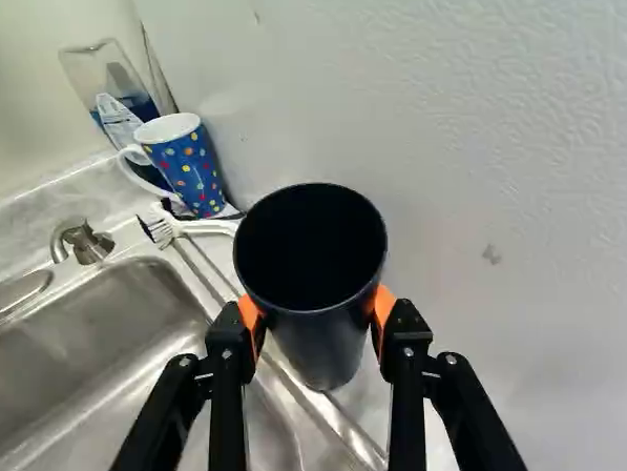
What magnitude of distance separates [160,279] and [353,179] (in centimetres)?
35.6

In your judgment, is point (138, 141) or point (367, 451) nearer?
point (367, 451)

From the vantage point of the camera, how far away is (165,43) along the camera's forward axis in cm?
32.5

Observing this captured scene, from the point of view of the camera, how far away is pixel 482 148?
0.12 metres

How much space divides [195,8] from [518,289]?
1.115 feet

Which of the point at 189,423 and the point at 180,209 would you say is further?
the point at 180,209

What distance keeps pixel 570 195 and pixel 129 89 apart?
0.50 metres

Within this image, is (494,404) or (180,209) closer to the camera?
(494,404)

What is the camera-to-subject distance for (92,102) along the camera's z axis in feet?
1.18

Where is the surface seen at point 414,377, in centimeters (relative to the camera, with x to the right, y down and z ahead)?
(4.4, 6.3, 10.7)

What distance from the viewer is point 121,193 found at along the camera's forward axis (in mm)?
453

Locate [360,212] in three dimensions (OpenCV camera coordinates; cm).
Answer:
(2.7, -1.2, 14.0)

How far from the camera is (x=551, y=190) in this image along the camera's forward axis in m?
0.10

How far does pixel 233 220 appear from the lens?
0.38m

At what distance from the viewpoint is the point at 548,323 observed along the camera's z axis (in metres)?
0.14

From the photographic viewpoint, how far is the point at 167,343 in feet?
1.54

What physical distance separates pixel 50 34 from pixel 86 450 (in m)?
0.61

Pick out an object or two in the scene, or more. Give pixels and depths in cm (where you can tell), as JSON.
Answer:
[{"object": "sink", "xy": [65, 371], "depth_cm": 38.2}, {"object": "dark cup", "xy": [312, 345]}, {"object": "dotted mug", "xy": [192, 176], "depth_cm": 37.2}]
